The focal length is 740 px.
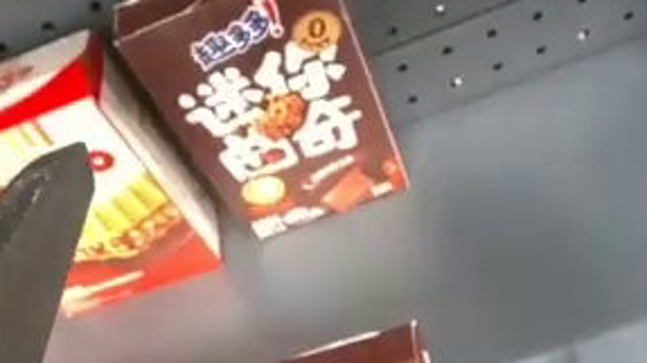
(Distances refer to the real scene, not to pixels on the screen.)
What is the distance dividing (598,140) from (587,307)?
9.7 centimetres

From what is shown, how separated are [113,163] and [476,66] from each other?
199 mm

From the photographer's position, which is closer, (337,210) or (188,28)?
(188,28)

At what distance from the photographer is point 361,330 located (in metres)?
0.353

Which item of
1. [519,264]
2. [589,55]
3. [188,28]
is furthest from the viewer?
[589,55]

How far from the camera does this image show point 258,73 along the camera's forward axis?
1.038 ft

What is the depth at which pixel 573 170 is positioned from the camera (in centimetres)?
37.6

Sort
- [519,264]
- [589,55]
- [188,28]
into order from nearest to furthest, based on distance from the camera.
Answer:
[188,28], [519,264], [589,55]

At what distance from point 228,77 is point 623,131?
206mm

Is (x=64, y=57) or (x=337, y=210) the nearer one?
(x=64, y=57)

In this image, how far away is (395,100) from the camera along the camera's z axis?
411 mm

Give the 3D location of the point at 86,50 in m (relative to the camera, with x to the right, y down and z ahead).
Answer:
(-0.099, -0.055, 0.313)

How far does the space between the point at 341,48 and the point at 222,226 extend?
14.6 centimetres

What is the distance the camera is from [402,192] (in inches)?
15.65

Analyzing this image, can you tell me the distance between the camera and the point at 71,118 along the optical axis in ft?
0.981

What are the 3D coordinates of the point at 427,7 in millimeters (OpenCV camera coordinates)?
(52, -86, 371)

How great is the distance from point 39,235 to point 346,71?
0.787ft

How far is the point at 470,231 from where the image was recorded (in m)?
0.372

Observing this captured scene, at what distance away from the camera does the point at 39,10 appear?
0.332m

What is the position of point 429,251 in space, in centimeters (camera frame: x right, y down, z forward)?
(5.4, 3.5, 37.1)

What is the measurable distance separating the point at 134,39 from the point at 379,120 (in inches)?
4.74

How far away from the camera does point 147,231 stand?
36.6 centimetres
